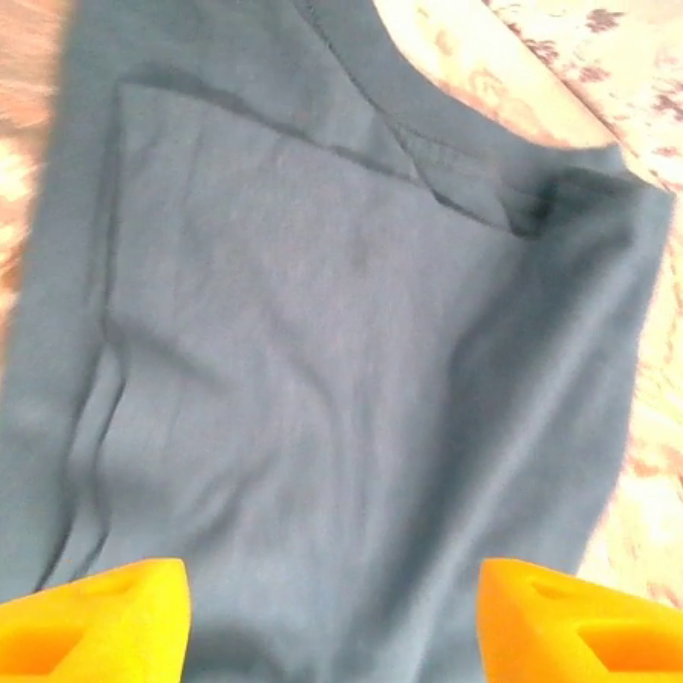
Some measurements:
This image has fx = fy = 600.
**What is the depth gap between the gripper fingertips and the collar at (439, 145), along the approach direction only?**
0.144 meters

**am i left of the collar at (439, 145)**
yes

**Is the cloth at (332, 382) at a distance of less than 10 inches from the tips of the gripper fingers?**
yes

